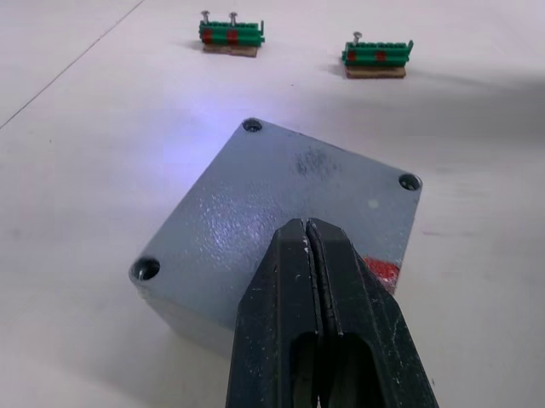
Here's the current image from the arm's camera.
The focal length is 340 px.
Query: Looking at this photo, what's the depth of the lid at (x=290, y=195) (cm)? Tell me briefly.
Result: From the viewpoint of this photo, the lid at (x=290, y=195) is 11.4 centimeters away.
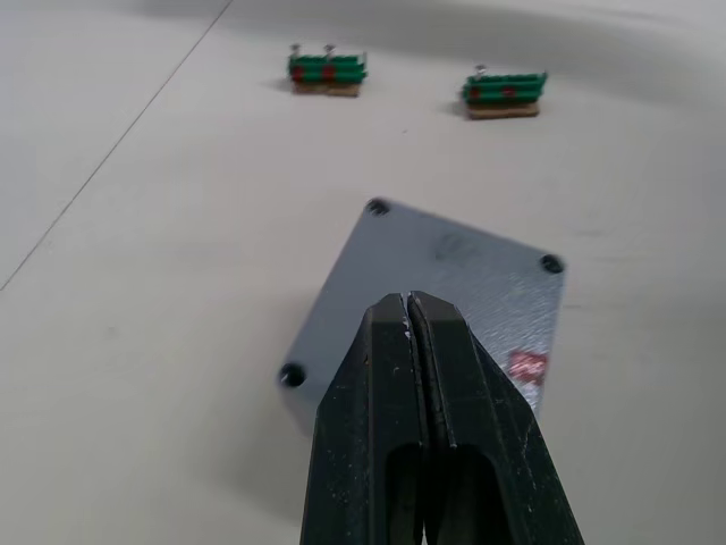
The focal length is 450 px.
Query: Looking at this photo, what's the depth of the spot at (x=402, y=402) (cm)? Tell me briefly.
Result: From the viewpoint of this photo, the spot at (x=402, y=402) is 6.2 centimeters away.
